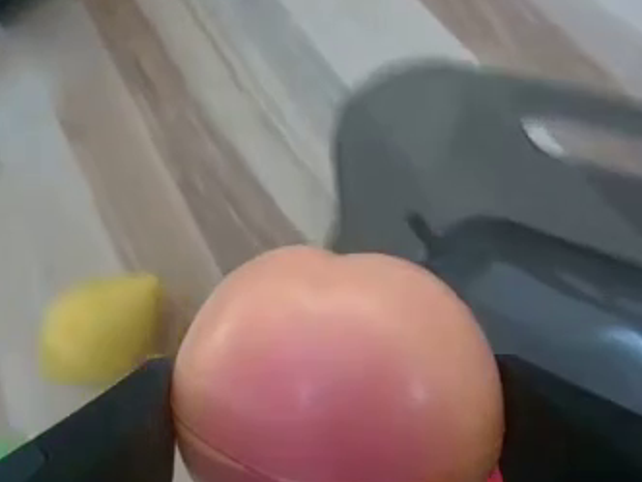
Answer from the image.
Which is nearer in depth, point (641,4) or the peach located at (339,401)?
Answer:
the peach located at (339,401)
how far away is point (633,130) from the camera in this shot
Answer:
5.6 in
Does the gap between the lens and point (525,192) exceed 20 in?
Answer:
no
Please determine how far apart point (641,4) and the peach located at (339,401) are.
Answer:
8.2 in
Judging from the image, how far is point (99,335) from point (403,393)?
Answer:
7.2 in
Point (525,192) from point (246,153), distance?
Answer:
4.7 in
